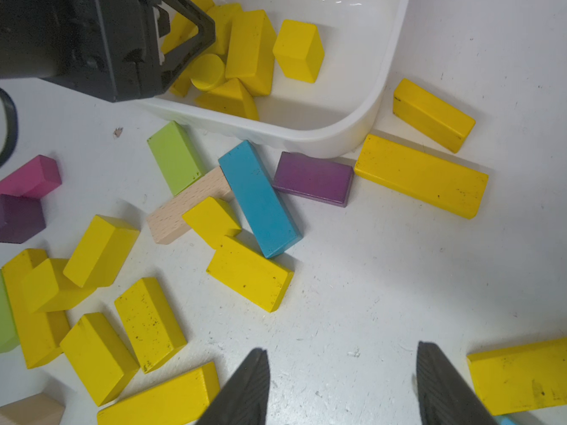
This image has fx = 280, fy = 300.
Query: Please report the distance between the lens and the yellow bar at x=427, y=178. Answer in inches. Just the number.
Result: 8.2
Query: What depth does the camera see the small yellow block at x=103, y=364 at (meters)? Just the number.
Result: 0.221
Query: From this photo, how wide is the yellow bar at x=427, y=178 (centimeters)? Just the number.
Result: 3.2
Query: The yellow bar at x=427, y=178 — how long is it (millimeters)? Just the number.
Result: 90
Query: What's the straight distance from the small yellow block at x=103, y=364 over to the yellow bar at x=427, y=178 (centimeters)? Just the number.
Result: 28.1
